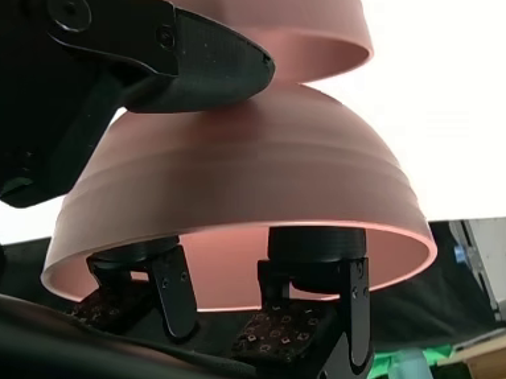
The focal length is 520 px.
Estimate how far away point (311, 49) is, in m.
0.21
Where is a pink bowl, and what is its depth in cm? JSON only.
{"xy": [283, 159], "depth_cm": 11.9}
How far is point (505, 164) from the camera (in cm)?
53.8
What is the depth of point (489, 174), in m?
0.56
